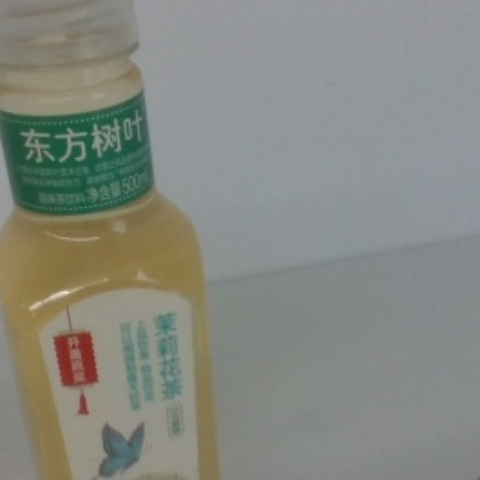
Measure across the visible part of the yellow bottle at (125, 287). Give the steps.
Physical size ≈ 5.8 cm
Edges: (4, 315), (201, 271)
Size in pixels = √((201 − 4)² + (315 − 271)²) = 202 px
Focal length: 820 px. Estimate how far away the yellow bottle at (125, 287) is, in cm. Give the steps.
Depth = focal length × physical size ÷ size in pixels = 820 × 5.8 ÷ 202 = 23.5 cm
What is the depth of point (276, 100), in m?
0.45
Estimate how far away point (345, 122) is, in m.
0.47
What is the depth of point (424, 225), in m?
0.52
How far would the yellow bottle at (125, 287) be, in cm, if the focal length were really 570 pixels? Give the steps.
Depth = focal length × physical size ÷ size in pixels = 570 × 5.8 ÷ 202 = 16.4 cm
